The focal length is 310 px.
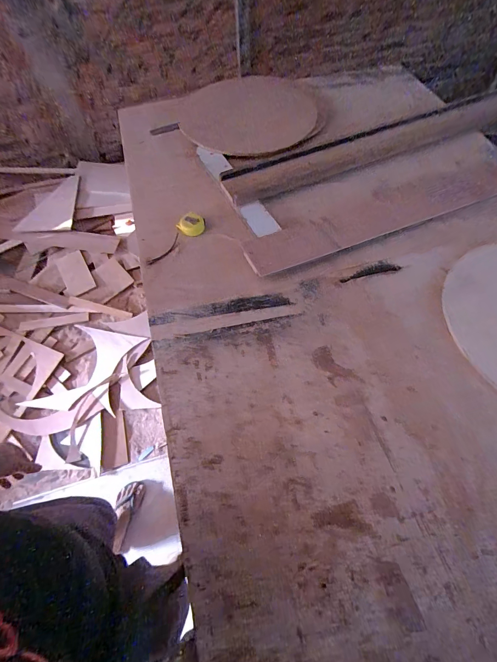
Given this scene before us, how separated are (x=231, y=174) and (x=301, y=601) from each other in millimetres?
1019

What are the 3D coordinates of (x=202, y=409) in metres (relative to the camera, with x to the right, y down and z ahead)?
(-0.096, 0.163, 0.644)

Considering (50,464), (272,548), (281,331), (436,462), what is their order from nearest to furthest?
(272,548) < (436,462) < (281,331) < (50,464)

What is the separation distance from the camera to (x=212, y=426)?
627 mm

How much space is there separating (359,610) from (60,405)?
1.406 metres

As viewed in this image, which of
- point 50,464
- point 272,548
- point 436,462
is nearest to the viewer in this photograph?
point 272,548

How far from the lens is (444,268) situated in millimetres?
788

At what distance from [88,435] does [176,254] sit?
3.301ft

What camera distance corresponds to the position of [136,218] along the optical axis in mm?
1925

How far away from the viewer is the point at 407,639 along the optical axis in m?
0.460

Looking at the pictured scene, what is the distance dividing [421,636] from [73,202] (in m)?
2.282

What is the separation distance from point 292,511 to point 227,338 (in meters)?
0.373

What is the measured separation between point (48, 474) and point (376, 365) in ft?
4.569

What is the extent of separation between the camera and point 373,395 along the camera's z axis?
65.2cm

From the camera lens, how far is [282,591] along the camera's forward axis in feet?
1.618

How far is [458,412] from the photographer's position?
0.628 m

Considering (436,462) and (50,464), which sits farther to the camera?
(50,464)

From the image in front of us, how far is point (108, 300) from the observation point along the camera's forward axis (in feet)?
5.520

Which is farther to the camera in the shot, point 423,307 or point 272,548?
point 423,307

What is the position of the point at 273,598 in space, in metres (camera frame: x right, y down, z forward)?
(0.040, 0.424, 0.489)

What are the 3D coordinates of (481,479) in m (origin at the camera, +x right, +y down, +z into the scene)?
(0.421, 0.269, 0.557)

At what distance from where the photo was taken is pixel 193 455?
59.7 centimetres
